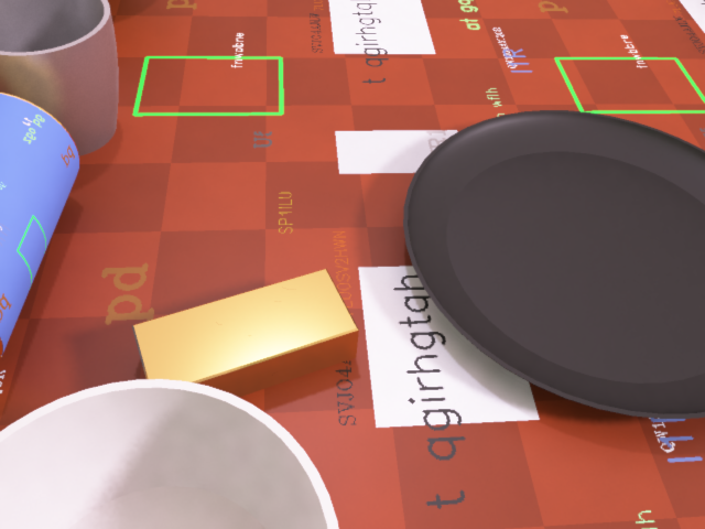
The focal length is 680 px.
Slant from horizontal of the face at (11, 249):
68°
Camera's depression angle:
49°
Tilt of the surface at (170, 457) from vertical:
20°
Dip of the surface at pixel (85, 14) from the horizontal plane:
86°
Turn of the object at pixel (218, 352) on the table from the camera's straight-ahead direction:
63°
